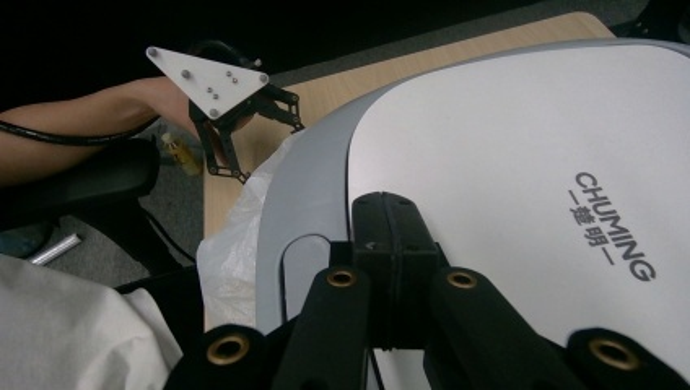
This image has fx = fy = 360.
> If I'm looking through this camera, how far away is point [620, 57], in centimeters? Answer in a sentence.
The z-distance from the camera to point [620, 57] is 14.6 centimeters.
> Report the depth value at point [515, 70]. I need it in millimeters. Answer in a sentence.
In this image, the depth of point [515, 70] is roughly 154 millimeters.
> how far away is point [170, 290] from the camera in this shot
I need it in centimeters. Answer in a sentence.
Point [170, 290] is at a depth of 49.9 centimeters.
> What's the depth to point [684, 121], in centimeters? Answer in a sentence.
The range from the camera to point [684, 121] is 13.2 centimeters.
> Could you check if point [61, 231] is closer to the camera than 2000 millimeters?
yes
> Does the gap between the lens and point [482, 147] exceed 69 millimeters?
yes
